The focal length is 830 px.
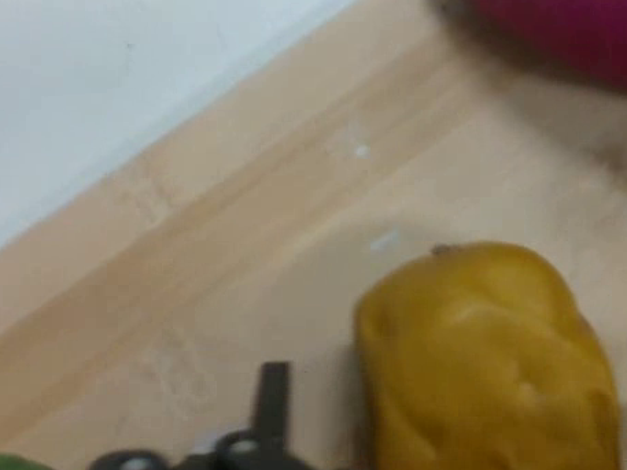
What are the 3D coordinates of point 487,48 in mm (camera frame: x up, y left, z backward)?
(52, -48, -229)

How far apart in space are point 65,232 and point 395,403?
0.107 meters

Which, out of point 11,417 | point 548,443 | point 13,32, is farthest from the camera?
point 13,32

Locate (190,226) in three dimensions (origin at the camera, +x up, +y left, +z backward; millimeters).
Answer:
(2, 33, -224)

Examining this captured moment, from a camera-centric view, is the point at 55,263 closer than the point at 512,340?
No

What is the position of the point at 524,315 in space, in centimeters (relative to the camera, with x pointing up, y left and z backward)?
(-1.6, -4.3, -16.7)

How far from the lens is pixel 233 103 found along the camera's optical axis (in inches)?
9.06

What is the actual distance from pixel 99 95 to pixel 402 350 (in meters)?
0.124

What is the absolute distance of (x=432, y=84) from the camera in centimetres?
22.8

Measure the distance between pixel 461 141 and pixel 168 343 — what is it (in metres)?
0.095

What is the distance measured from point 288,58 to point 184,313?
76 mm

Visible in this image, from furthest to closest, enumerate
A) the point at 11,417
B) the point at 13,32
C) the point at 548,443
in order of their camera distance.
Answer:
the point at 13,32 > the point at 11,417 > the point at 548,443

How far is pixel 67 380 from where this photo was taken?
218 mm

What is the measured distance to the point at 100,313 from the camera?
221 millimetres

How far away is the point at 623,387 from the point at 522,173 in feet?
0.200

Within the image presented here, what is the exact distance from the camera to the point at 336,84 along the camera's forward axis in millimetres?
230

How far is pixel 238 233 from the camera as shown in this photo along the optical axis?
0.223 metres

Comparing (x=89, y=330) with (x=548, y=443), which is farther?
(x=89, y=330)

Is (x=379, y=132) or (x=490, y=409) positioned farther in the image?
(x=379, y=132)

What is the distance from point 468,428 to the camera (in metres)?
0.159

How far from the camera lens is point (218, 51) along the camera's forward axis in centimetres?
24.2

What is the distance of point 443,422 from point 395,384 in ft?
0.043

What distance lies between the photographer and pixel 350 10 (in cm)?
23.3
